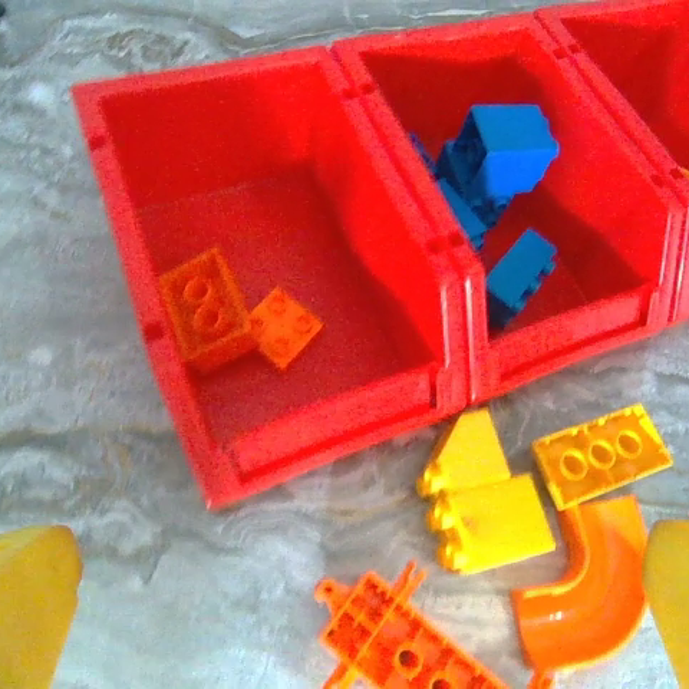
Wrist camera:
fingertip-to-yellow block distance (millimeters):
156
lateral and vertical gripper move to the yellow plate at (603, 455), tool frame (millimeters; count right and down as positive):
[+116, +88]
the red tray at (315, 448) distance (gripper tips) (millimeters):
140
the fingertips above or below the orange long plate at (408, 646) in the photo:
above
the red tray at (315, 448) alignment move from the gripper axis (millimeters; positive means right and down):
[-17, +66]
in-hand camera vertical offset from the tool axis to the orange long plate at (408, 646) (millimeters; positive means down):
+125
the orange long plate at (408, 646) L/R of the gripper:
right
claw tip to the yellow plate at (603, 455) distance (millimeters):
207
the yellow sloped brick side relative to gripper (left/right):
right
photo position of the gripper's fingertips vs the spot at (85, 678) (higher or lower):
higher
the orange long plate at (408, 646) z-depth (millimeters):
215
